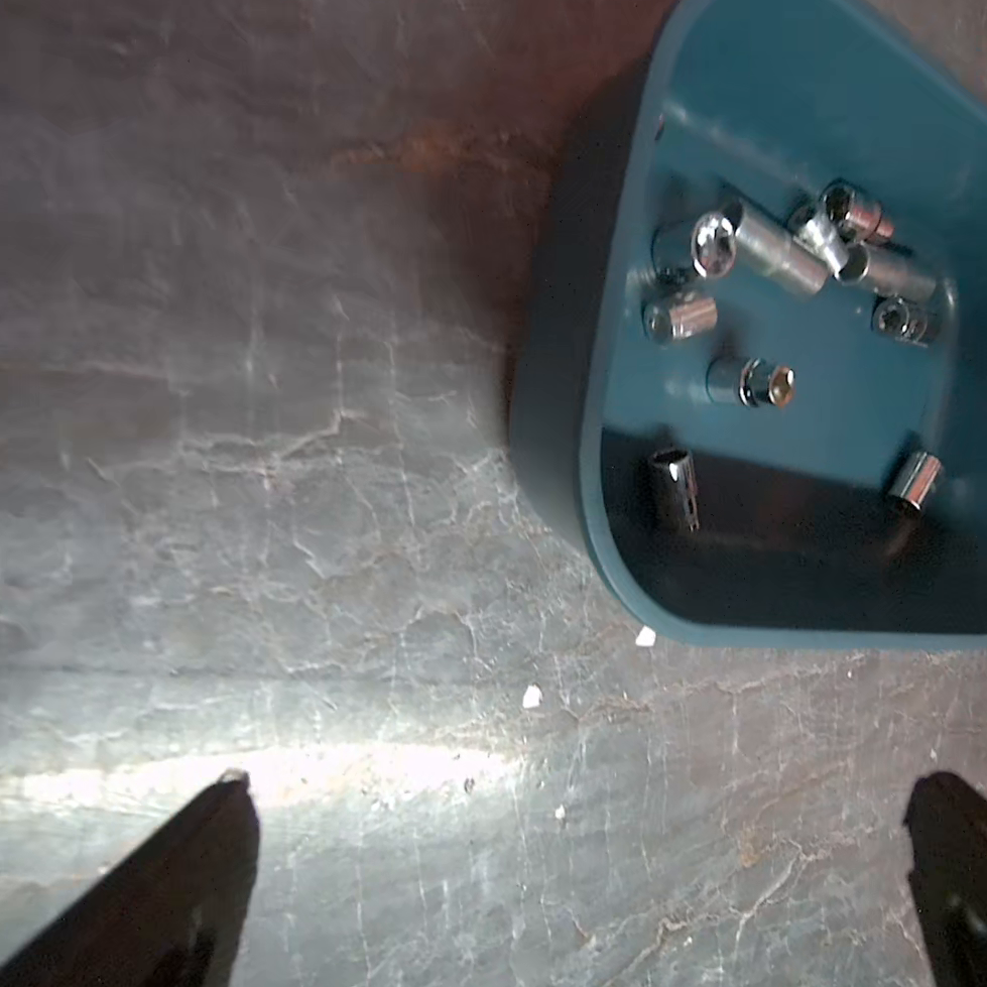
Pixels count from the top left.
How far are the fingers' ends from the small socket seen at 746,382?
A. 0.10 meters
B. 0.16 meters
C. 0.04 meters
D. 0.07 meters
B. 0.16 meters
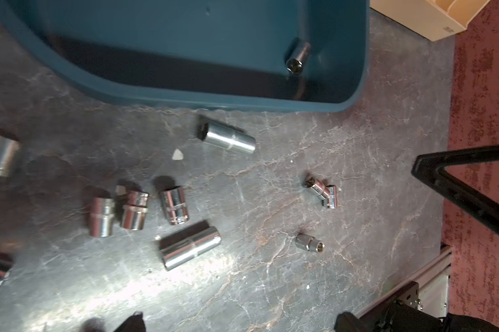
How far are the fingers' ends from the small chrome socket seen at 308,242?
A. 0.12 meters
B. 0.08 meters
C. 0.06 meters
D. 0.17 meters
D. 0.17 meters
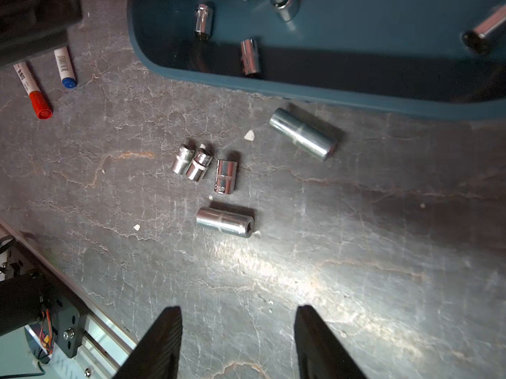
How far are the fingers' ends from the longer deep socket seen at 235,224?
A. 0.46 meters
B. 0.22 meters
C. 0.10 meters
C. 0.10 meters
